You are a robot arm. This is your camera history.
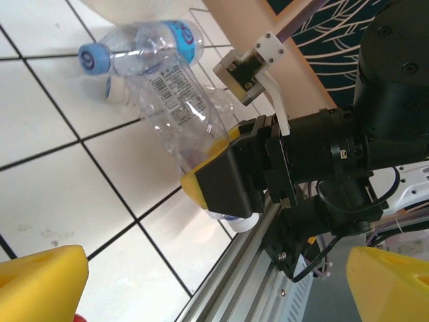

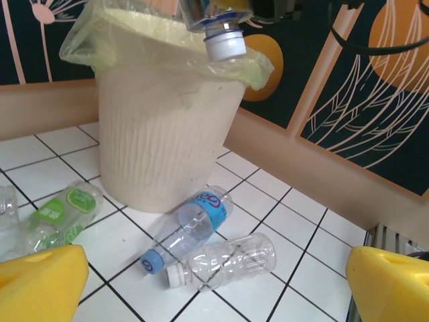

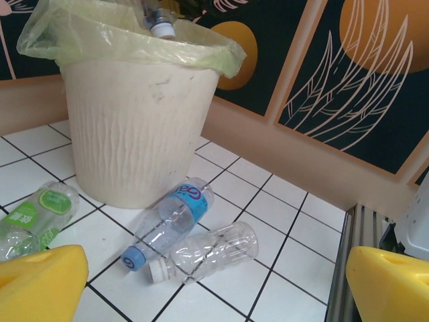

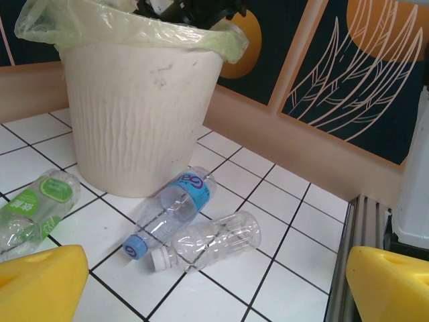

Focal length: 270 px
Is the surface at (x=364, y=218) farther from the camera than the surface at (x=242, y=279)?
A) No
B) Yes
B

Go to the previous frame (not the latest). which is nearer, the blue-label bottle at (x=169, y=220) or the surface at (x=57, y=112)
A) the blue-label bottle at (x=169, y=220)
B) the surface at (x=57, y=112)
A

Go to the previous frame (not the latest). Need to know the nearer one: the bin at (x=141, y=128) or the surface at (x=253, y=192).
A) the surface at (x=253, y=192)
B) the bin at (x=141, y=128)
B

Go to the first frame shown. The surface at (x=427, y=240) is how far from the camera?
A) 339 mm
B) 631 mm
B

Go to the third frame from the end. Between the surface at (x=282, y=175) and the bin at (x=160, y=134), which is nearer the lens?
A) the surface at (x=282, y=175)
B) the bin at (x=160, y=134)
B

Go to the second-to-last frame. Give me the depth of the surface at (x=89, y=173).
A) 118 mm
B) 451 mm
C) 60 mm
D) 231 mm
B

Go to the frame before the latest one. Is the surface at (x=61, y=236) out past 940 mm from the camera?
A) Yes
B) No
B

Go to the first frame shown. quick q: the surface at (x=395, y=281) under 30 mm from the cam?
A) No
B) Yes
A

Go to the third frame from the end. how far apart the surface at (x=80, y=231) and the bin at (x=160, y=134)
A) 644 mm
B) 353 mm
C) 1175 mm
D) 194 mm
D

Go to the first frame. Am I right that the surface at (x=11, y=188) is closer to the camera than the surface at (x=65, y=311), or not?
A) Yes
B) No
B

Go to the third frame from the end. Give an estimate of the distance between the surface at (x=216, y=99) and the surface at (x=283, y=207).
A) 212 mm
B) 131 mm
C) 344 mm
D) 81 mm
C

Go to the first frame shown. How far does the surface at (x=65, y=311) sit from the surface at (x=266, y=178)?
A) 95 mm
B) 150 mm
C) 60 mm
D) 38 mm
B

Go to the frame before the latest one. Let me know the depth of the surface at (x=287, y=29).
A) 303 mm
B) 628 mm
B

